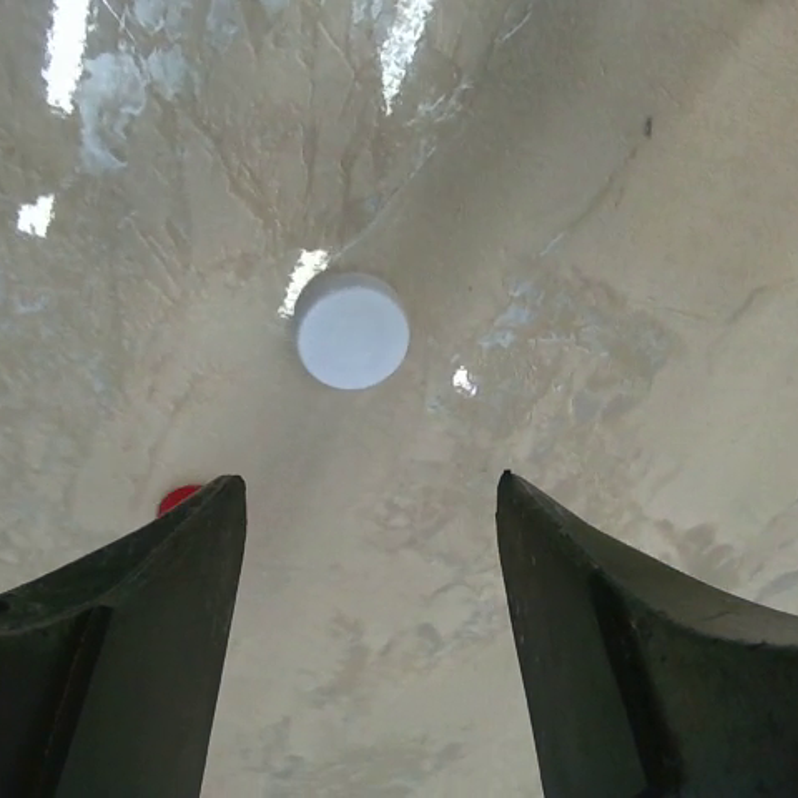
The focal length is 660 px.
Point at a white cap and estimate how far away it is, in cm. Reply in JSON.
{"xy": [351, 325], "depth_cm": 22.1}
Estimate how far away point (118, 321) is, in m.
0.221
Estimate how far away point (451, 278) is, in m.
0.228
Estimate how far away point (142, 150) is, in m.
0.194
